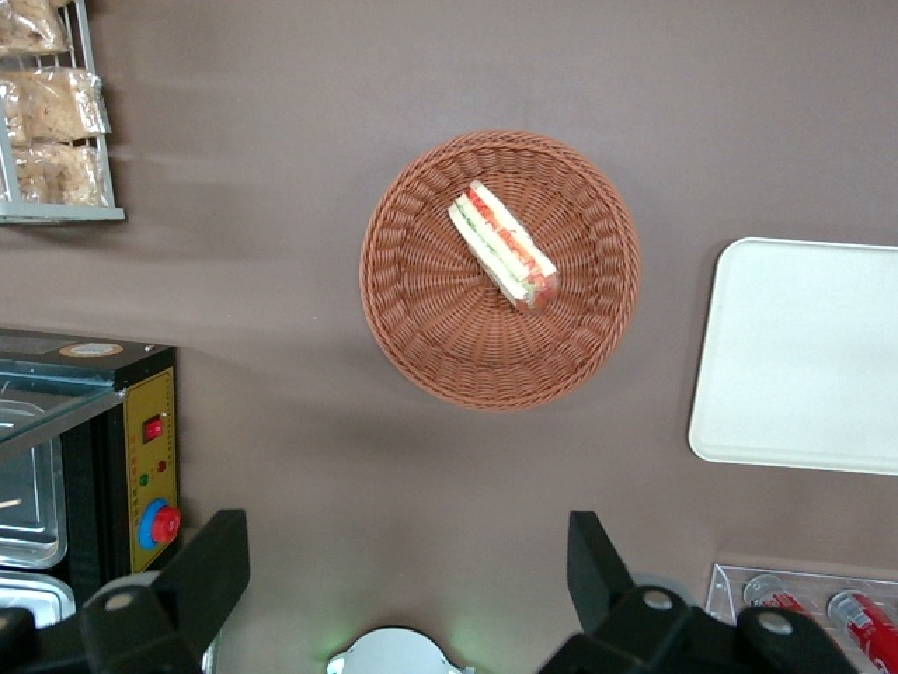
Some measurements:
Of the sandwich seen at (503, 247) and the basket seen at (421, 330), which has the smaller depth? The sandwich.
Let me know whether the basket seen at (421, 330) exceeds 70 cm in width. Nope.
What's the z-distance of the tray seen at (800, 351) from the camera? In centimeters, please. Roughly 62.5 cm.
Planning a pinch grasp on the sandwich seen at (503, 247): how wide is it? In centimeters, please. Roughly 5.2 cm.
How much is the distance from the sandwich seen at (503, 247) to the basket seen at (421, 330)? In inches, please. Roughly 6.1 in.
